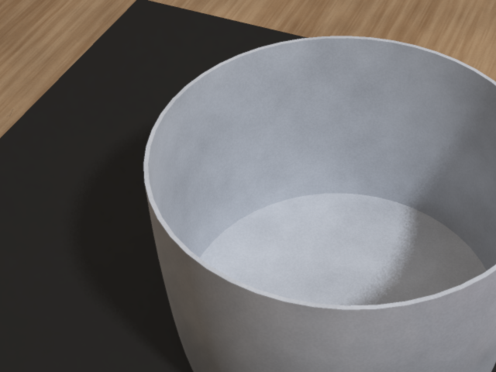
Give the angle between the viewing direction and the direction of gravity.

47 deg

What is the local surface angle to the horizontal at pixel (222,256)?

0 deg

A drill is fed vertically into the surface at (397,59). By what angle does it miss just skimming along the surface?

0 deg

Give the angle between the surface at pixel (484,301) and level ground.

89 deg

